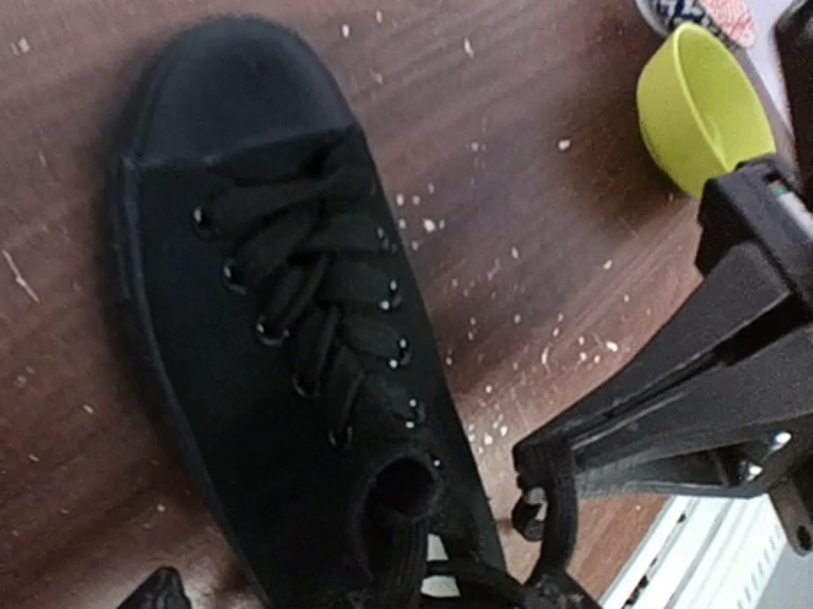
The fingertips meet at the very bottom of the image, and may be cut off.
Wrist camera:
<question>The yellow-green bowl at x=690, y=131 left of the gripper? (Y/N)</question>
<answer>N</answer>
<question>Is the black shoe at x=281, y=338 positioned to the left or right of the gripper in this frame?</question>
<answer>left</answer>
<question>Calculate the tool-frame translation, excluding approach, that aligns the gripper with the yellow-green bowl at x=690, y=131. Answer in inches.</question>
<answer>6.8 inches to the right and 2.1 inches up</answer>
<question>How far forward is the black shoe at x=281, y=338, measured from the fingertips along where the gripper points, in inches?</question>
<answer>2.7 inches</answer>
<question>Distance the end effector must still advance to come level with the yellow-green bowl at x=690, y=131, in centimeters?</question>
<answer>22.1 centimeters</answer>
